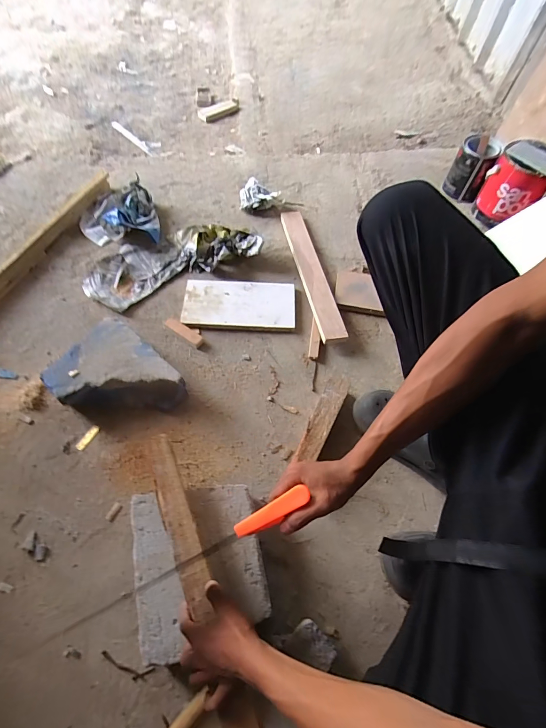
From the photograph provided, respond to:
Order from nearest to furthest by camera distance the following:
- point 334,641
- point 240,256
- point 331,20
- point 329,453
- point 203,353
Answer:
point 334,641 < point 329,453 < point 203,353 < point 240,256 < point 331,20

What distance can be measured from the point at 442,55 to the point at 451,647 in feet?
7.988

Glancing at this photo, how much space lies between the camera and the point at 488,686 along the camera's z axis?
0.865 feet

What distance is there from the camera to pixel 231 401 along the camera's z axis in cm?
73.2

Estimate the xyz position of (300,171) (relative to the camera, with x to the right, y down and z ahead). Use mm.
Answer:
(84, -601, 1194)

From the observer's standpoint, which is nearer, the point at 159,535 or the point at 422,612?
the point at 422,612

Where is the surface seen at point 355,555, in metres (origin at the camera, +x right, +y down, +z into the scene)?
(0.149, 0.352, 0.574)

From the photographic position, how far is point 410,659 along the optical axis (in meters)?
0.304

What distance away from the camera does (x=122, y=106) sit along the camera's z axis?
4.502 feet

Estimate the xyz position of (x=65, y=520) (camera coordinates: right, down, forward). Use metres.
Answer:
(-0.386, 0.295, 0.576)

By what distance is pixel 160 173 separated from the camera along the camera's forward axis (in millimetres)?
1133

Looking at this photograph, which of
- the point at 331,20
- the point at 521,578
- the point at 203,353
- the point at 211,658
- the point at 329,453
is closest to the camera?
the point at 521,578

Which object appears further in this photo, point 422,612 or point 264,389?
point 264,389

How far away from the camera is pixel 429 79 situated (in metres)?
1.739

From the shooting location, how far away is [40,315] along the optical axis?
2.692 feet

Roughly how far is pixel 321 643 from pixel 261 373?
1.678 feet

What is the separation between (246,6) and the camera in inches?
77.99

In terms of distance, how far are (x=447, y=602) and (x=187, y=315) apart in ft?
2.386

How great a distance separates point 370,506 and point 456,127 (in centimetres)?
154.6

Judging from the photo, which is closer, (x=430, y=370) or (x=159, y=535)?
(x=430, y=370)

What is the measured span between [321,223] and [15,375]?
88.4cm

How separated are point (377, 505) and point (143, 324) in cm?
65.6

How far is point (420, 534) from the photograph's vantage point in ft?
1.782
